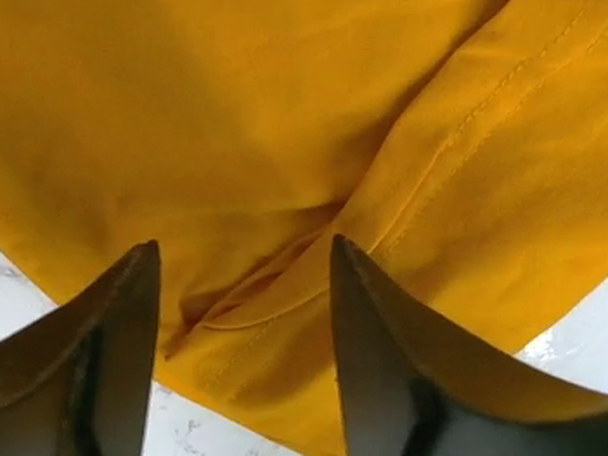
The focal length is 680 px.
Estimate how far from the lens the point at (274, 44) is.
=> About 5.7 inches from the camera.
Estimate how far from the lens the point at (326, 19) is.
=> About 5.7 inches from the camera.
Estimate how far from the lens the point at (595, 56) is.
=> About 6.0 inches from the camera.
Estimate how far from the lens the point at (234, 87) is.
=> About 5.8 inches from the camera.
Estimate how far from the lens the point at (543, 380) is.
=> About 3.1 inches from the camera.
Estimate how far from the lens the point at (527, 262) is.
=> About 6.5 inches from the camera.
What is the distance between the camera and the point at (343, 170)?
=> It's about 6.4 inches away.
